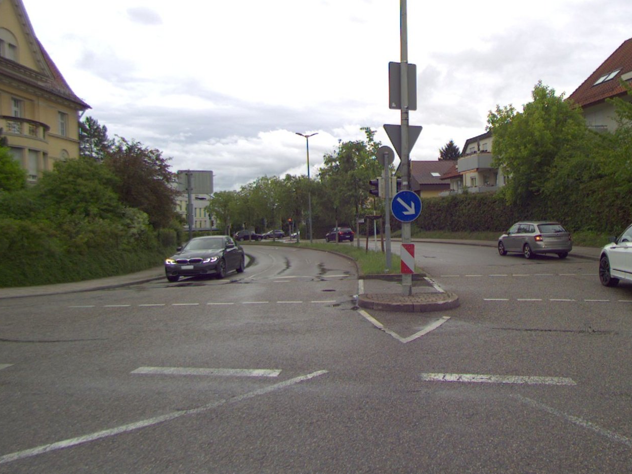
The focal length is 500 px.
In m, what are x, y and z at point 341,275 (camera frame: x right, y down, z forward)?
(0.70, 0.98, 13.39)

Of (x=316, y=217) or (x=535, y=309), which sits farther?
(x=316, y=217)

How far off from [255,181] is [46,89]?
20.9 m

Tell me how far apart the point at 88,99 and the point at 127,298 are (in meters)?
31.8

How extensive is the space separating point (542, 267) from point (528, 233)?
4908 millimetres

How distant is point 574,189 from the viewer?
2491 cm

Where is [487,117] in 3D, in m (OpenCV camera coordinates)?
(11.12, -7.44, 31.07)

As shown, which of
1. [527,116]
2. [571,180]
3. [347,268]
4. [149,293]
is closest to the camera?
[149,293]

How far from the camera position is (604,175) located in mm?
22212

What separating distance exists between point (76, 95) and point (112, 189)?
59.1 ft

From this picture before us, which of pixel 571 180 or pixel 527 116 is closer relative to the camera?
pixel 571 180

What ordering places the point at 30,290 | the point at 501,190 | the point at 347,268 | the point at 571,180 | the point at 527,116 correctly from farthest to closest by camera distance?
the point at 501,190 → the point at 527,116 → the point at 571,180 → the point at 347,268 → the point at 30,290

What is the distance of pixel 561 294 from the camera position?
969 centimetres

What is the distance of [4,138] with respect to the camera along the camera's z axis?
24847 millimetres

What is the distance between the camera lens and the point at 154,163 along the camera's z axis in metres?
26.0

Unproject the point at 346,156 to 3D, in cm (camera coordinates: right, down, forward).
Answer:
(163, -402, 2554)

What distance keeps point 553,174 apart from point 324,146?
14989 millimetres

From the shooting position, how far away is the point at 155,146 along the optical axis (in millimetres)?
26712

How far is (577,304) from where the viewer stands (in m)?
8.66

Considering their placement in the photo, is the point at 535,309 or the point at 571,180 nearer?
the point at 535,309

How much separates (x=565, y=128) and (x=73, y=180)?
2557cm

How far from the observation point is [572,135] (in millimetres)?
26971

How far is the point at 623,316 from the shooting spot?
7.60 metres
